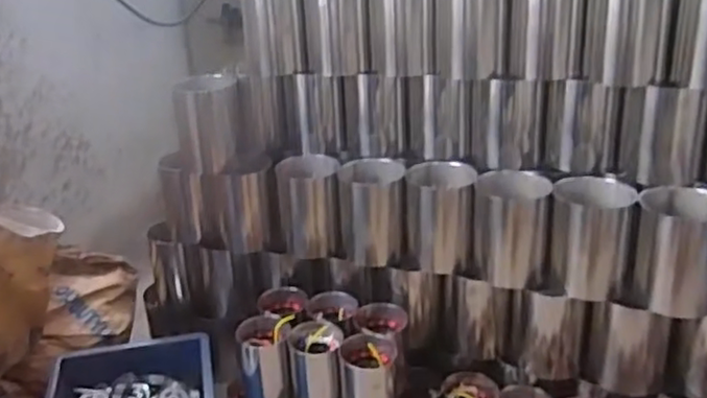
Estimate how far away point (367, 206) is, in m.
1.190
